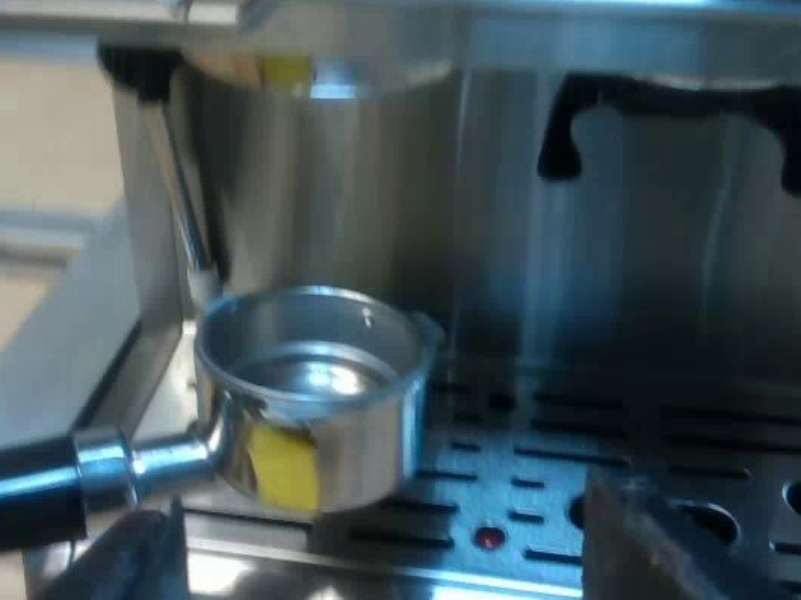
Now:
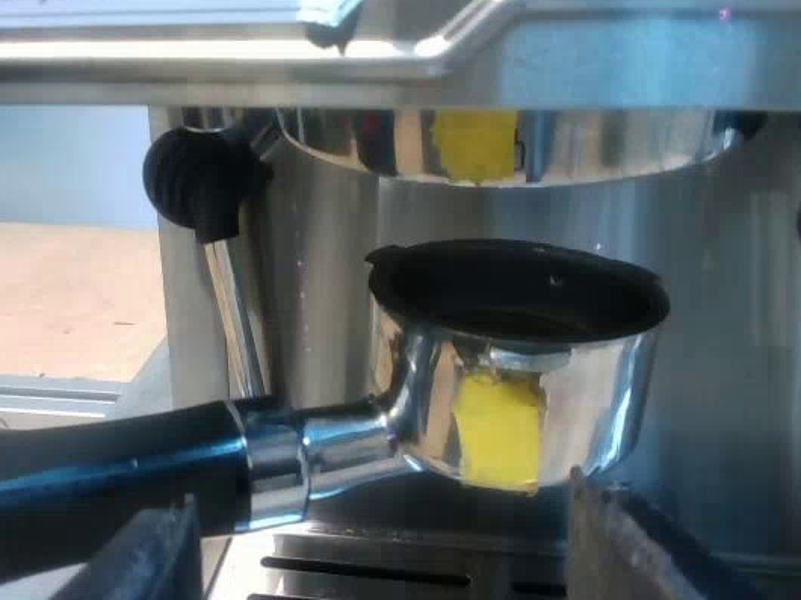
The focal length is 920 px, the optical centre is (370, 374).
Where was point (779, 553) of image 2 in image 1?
[596, 343]
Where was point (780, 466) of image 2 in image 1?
[597, 276]
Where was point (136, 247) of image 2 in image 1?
hidden
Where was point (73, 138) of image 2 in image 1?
out of view
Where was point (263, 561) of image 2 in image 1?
hidden
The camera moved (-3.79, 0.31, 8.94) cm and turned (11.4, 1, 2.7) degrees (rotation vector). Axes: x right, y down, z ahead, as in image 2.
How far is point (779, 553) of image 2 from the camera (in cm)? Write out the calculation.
Same point in image 1: (596, 343)
Lens distortion: small
Corrected for the turn = (596, 343) rotated by (-11.4, -1, -2.7) degrees = (584, 517)
Parallax in x = 584 - 779 = -195 px
Pixels from centre = 584 - 370 = 214 px
Depth = (focal length · move right - pixels from centre · move ahead) / parallax = (920 · (-3.79) - 214 · 8.94) / (-195) = (-3486.8 - 1913.16) / (-195) = -5399.96 / (-195) = 27.7 cm
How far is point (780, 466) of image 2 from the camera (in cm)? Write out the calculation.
Same point in image 1: (597, 276)
Lens distortion: small
Corrected for the turn = (597, 276) rotated by (-11.4, -1, -2.7) degrees = (579, 449)
Parallax in x = 579 - 780 = -201 px
Pixels from centre = 579 - 370 = 209 px
Depth = (focal length · move right - pixels from centre · move ahead) / parallax = (920 · (-3.79) - 209 · 8.94) / (-201) = (-3486.8 - 1868.46) / (-201) = -5355.26 / (-201) = 26.6 cm
